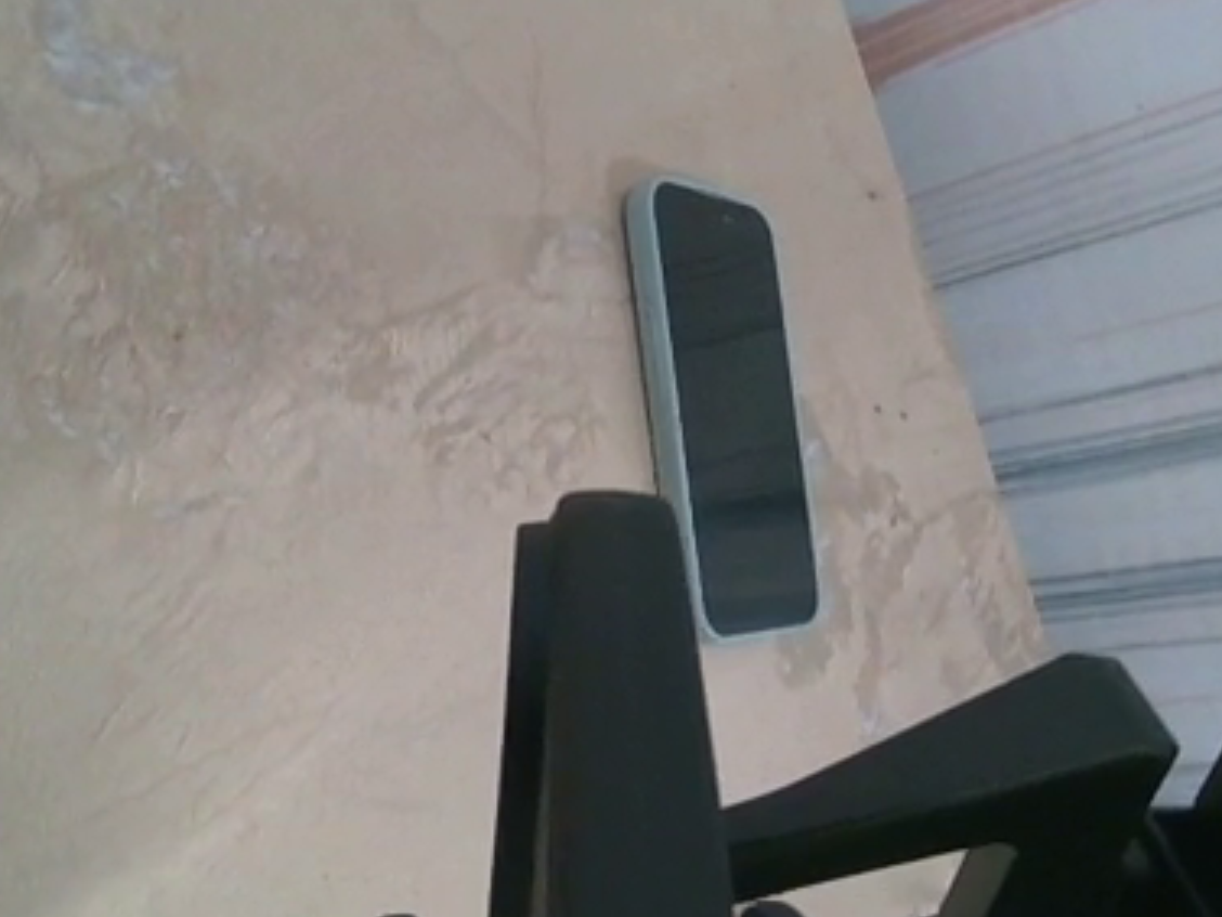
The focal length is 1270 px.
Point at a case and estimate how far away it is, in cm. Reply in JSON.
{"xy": [609, 866], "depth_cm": 7.7}
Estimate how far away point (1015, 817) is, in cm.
14.4
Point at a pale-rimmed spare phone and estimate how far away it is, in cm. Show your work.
Position in the image: (723, 408)
Edge pixels: (692, 185), (751, 636)
Apparent size = sqrt((751 - 692)**2 + (636 - 185)**2) = 455 px
Actual size ~ 14.8 cm
Distance = focal length * actual size / apparent size = 1270 * 14.8 / 455 = 41.3 cm
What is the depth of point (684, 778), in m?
0.083
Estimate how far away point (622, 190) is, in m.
0.405
